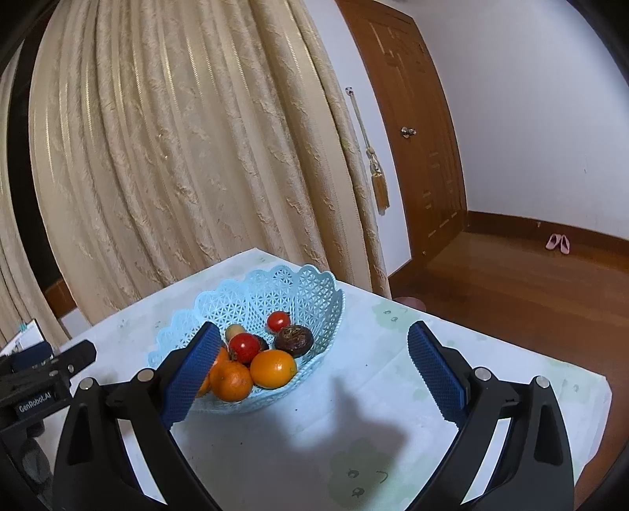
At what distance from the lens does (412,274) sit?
1527mm

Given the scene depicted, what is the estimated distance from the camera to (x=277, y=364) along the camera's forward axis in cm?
18.4

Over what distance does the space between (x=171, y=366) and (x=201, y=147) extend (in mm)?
821

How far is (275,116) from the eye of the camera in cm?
73.0

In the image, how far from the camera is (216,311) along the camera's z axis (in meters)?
0.295

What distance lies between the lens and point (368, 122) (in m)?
1.116

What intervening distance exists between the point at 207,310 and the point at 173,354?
0.760ft

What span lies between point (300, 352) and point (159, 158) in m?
0.730

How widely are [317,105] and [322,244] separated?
1.814ft

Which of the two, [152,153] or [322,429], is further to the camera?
[152,153]

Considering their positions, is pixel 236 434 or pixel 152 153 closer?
pixel 236 434

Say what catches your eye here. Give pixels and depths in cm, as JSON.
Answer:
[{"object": "oranges", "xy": [273, 368], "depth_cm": 18.2}]

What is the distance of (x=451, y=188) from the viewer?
169.4cm

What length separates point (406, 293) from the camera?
1447 millimetres

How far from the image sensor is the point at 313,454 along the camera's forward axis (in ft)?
0.420

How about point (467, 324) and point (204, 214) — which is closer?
point (204, 214)

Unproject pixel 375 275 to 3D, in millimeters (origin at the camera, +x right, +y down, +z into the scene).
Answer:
(283, 77, 1060)

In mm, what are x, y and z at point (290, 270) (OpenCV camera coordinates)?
(-27, 15, 298)
